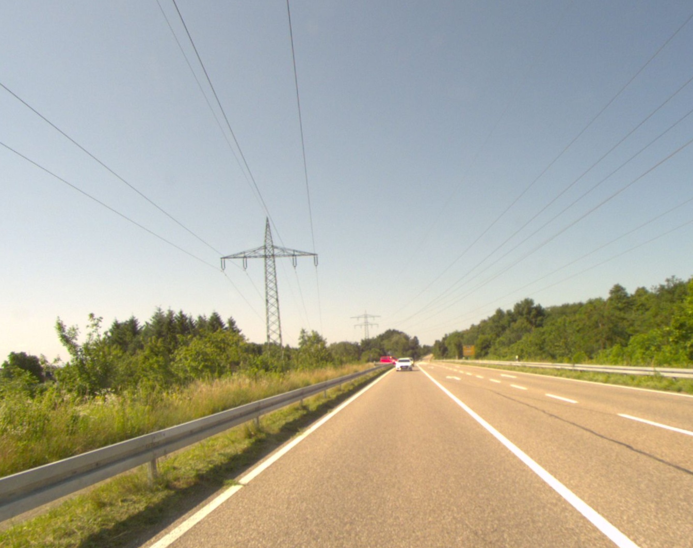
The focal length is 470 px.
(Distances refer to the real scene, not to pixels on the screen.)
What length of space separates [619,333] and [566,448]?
35879 mm

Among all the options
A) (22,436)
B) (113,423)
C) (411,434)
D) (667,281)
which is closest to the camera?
(22,436)

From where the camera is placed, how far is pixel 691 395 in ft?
44.8

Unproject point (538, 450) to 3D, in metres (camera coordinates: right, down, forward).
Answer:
(3.24, 2.91, 7.18)

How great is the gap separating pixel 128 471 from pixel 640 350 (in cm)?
2989

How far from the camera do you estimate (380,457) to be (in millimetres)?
7380

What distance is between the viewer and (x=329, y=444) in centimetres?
883

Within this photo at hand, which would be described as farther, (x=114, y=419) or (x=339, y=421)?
(x=339, y=421)

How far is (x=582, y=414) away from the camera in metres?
11.1

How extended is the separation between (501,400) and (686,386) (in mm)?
6250

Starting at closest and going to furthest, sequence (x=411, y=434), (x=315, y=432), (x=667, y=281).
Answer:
1. (x=411, y=434)
2. (x=315, y=432)
3. (x=667, y=281)

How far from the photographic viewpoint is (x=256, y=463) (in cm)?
748

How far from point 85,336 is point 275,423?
16.9 meters

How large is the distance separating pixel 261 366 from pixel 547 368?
19.7m

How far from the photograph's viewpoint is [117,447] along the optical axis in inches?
412

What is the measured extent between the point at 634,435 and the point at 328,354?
157ft

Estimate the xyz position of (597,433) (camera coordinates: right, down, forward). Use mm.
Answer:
(4965, 3067, 8384)

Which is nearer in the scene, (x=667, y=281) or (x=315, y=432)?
(x=315, y=432)

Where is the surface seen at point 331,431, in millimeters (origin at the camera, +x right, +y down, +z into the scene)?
(-310, 3601, 10454)

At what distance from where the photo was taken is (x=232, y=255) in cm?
7669

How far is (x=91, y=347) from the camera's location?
26454 mm

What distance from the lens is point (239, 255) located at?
76515 millimetres
